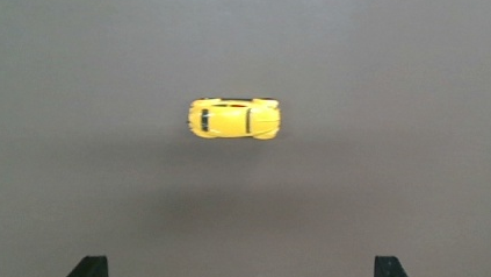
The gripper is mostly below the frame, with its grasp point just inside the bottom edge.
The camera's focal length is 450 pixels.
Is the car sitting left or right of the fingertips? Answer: Left.
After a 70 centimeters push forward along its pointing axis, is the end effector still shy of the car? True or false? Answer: False.
